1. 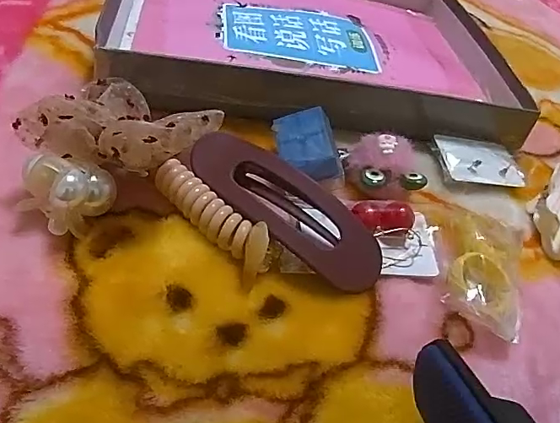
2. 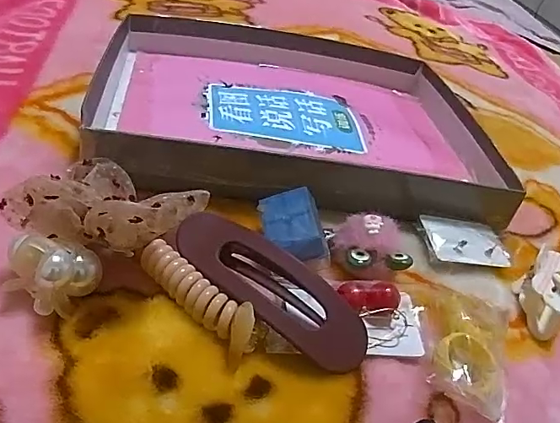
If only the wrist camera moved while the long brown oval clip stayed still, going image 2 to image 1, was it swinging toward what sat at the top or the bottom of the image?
the bottom
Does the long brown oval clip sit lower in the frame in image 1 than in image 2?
no
